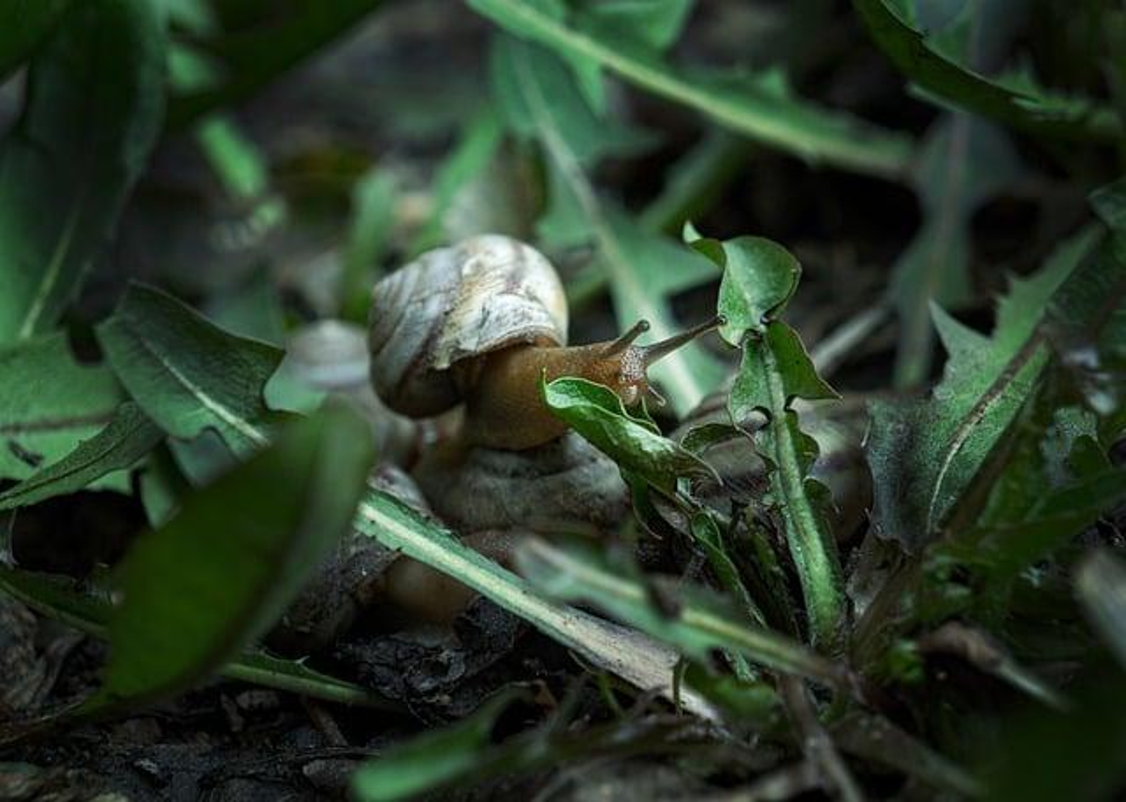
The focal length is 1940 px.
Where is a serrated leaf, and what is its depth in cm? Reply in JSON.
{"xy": [613, 233], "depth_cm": 22.9}
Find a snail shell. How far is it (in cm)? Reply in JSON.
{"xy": [458, 317], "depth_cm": 18.2}
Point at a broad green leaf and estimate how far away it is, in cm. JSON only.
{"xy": [783, 431], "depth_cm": 16.9}
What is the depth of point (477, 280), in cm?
18.3
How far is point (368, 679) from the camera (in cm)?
16.9
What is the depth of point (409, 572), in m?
0.177
